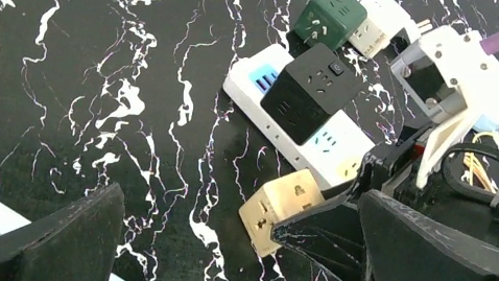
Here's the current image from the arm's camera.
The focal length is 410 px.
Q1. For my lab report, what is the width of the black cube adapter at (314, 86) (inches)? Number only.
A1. 3.1

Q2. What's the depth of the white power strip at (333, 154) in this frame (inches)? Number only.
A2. 15.6

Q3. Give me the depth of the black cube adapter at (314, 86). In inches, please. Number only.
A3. 13.7

